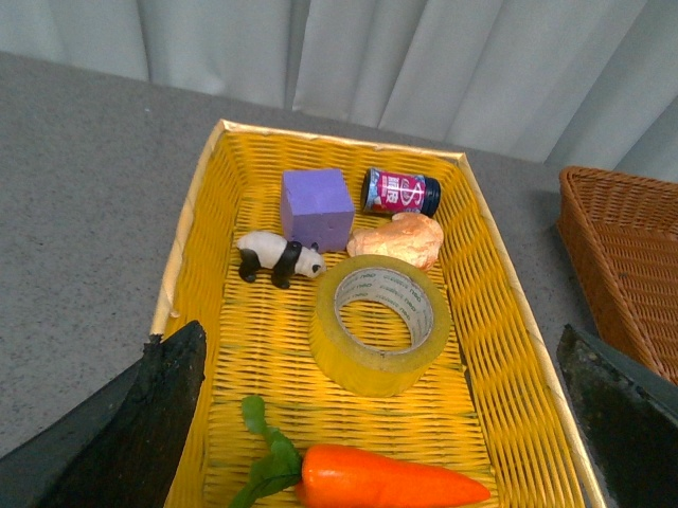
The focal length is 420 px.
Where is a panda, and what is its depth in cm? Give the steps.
Pixel: (265, 249)
Edges: (275, 285), (284, 238)
Span in the image = sqrt((284 - 275)^2 + (285 - 238)^2) = 48 px
True span ≈ 4.4 cm
Depth = focal length * true span / span in the image = 420 * 4.4 / 48 = 38.5 cm
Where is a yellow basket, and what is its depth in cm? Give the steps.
Pixel: (485, 415)
Edges: (156, 314), (531, 314)
Span in the image = 531 - 156 = 375 px
True span ≈ 28.5 cm
Depth = focal length * true span / span in the image = 420 * 28.5 / 375 = 31.9 cm
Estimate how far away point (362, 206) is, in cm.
46.1
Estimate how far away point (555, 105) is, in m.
0.57
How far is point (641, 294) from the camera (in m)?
0.47
